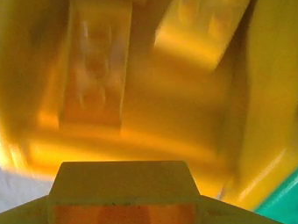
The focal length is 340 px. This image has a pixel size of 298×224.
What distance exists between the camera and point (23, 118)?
0.151 metres

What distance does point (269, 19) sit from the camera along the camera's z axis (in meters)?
0.151

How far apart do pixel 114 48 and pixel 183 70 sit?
44 mm

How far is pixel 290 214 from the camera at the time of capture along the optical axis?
0.155 metres

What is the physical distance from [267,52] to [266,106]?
2.5cm

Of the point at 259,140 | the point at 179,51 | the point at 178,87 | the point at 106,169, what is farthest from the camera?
the point at 178,87

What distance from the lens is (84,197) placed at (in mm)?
73

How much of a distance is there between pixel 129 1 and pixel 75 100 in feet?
0.193

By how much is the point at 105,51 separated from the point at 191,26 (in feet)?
0.148

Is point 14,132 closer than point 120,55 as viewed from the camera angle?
Yes

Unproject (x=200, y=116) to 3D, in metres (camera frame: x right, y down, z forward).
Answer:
(0.028, 0.002, 0.196)

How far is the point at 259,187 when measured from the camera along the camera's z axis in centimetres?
14.3

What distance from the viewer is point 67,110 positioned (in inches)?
6.69

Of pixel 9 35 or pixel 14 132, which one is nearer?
pixel 9 35

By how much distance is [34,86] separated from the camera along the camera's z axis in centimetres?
15.6

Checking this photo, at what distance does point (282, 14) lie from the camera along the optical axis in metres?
0.141

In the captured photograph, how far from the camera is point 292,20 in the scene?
0.435 feet

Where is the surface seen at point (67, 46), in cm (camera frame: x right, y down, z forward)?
(-4.1, -3.3, 17.0)

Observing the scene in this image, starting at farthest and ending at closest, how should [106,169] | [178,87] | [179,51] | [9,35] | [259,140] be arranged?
[178,87] > [179,51] > [259,140] > [9,35] > [106,169]

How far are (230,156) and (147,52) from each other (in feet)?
0.233

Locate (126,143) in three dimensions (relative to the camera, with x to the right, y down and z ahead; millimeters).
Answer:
(-11, 14, 162)

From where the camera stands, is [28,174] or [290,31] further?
[28,174]
